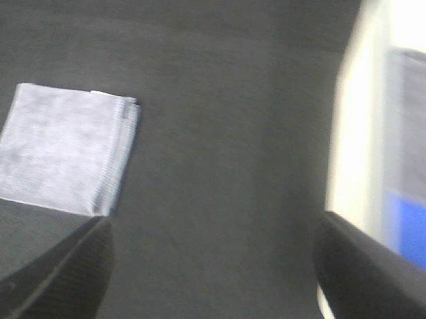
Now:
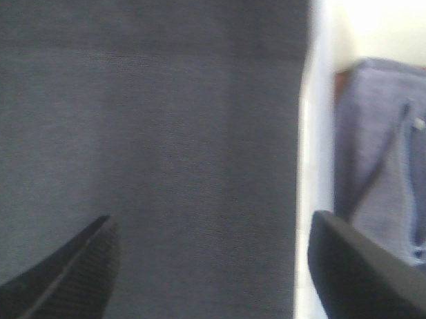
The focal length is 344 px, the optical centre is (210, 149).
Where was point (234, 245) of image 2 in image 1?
[268, 207]
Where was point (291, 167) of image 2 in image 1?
[328, 142]
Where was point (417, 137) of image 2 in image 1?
out of view
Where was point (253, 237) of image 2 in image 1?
[287, 201]
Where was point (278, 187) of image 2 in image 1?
[315, 159]
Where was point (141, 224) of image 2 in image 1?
[181, 179]
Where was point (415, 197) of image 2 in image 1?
out of view
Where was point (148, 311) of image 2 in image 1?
[180, 260]
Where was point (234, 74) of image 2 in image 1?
[281, 57]
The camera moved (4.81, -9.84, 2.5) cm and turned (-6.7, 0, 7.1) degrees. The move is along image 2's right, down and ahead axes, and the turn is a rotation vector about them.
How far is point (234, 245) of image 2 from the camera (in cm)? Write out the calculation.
Same point in image 1: (268, 207)
Lens distortion: small
Corrected for the turn = (268, 207) rotated by (6.7, 0, -7.1) degrees = (272, 159)
Parallax in y = 159 - 245 = -86 px
Pixels from centre = 159 - 149 = 10 px
Depth = (focal length * move down - pixels from centre * move ahead) / parallax = (344 * (-9.84) - 10 * 2.5) / (-86) = (-3384.96 - 25) / (-86) = -3409.96 / (-86) = 39.7 cm
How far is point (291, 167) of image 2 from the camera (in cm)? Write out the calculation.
Same point in image 1: (328, 142)
Lens distortion: small
Corrected for the turn = (328, 142) rotated by (6.7, 0, -7.1) degrees = (325, 87)
Parallax in y = 87 - 167 = -80 px
Pixels from centre = 87 - 149 = -62 px
Depth = (focal length * move down - pixels from centre * move ahead) / parallax = (344 * (-9.84) - (-62) * 2.5) / (-80) = (-3384.96 - (-155)) / (-80) = -3229.96 / (-80) = 40.4 cm
